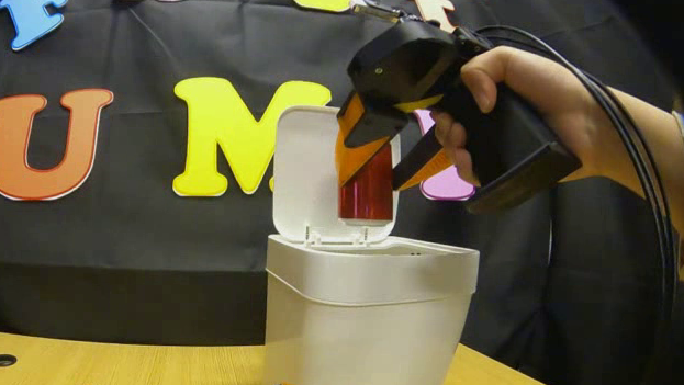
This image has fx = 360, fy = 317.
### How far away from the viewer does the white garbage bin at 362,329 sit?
Approximately 257 mm.

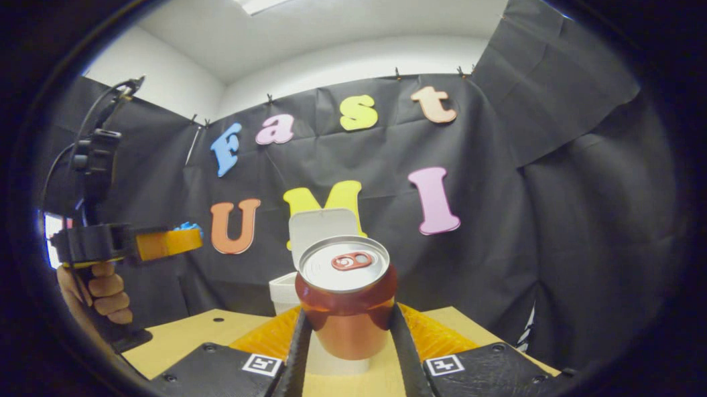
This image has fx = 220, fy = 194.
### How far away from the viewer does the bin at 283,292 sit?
Approximately 376 mm.

